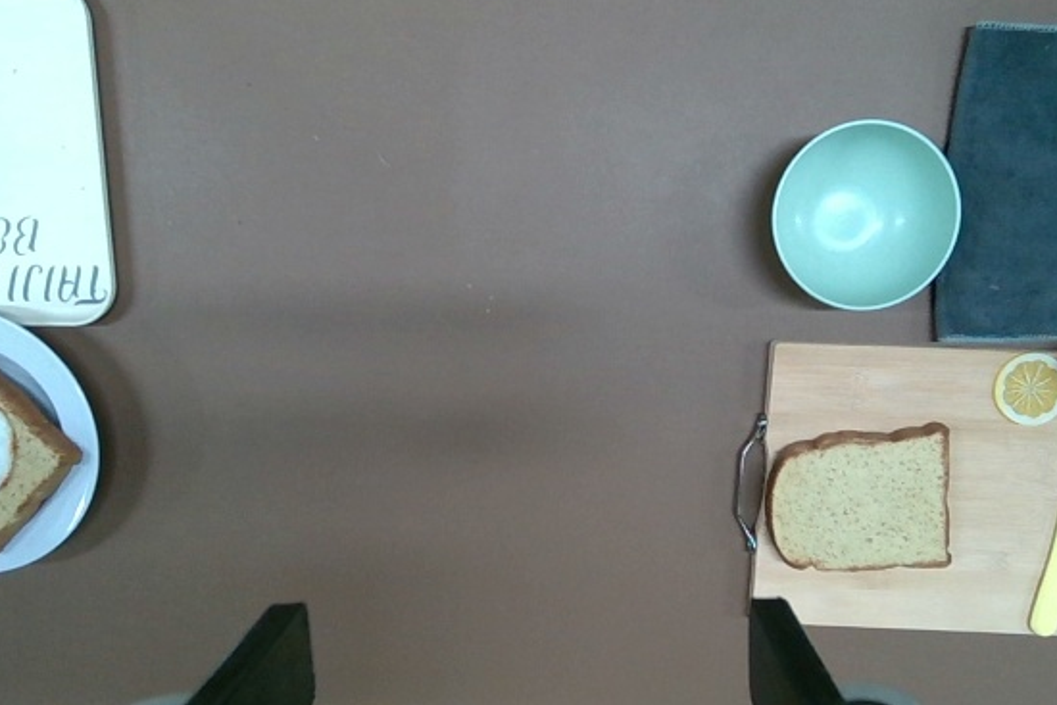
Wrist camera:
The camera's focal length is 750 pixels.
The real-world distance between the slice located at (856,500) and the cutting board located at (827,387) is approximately 9.1 centimetres.
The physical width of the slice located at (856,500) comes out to 14.3 centimetres.
